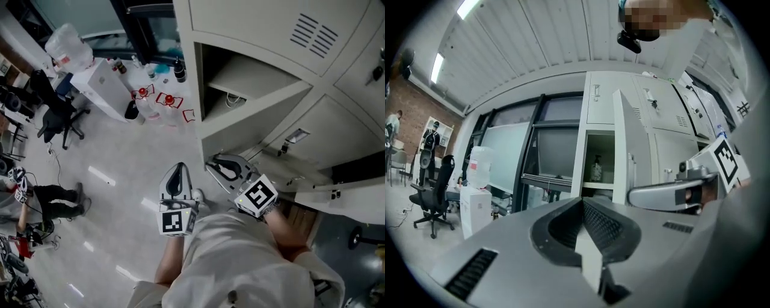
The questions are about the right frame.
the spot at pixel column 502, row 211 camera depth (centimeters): 118.1
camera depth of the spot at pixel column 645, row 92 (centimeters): 37.1
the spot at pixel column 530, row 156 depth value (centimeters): 125.5
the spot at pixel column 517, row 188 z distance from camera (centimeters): 102.9
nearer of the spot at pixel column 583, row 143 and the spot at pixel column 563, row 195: spot at pixel column 583, row 143
